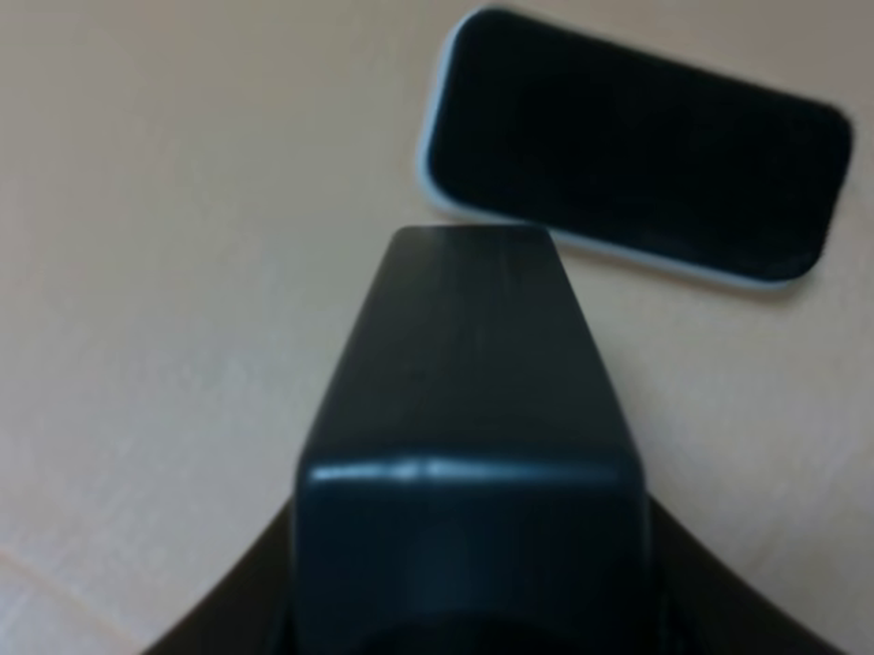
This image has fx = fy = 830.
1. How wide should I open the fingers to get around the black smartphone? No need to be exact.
57mm
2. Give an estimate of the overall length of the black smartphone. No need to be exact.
125mm
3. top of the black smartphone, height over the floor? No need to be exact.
30mm
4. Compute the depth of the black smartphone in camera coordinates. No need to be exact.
244mm
